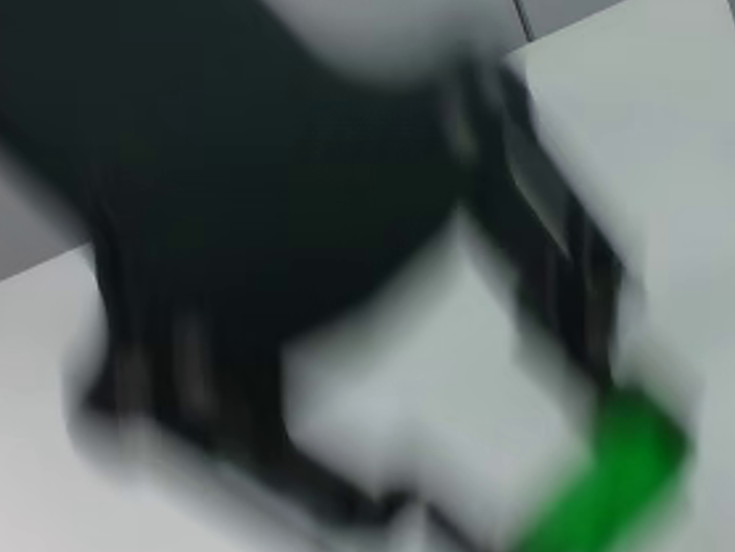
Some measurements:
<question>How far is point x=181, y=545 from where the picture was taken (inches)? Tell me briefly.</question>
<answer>Estimated at 21.1 inches.</answer>
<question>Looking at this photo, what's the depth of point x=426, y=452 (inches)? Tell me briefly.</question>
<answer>Approximately 20.6 inches.</answer>
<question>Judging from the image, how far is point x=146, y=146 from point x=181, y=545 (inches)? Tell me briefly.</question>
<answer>They're about 10.9 inches apart.</answer>
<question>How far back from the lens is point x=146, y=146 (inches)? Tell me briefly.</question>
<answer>I'd estimate 11.2 inches.</answer>
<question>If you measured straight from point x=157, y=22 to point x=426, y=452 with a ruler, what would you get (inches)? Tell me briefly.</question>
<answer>Somewhere around 10.7 inches.</answer>
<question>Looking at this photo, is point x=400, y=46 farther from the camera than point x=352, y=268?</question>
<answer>Yes</answer>
